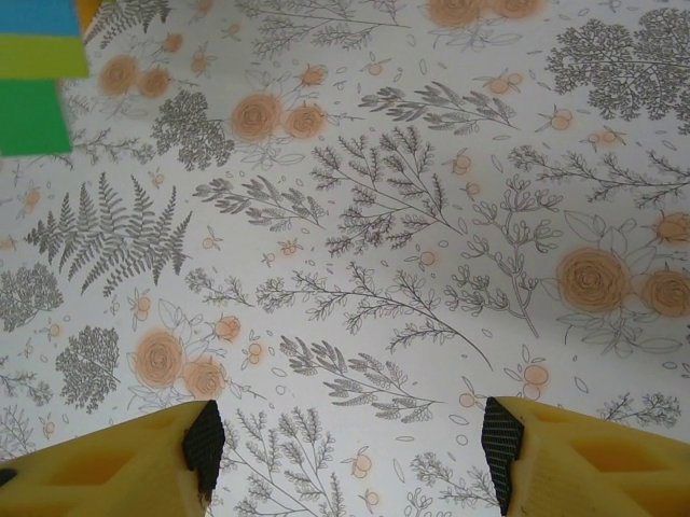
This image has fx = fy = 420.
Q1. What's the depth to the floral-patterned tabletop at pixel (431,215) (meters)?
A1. 0.278 m.

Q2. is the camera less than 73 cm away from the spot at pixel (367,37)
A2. Yep.

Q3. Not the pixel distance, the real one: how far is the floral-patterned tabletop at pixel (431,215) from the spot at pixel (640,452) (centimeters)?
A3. 22.0 cm.

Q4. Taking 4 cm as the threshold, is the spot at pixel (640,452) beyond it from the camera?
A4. Yep.

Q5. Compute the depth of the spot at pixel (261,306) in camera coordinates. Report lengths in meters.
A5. 0.292 m.

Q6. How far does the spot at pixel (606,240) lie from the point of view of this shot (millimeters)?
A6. 251 mm.

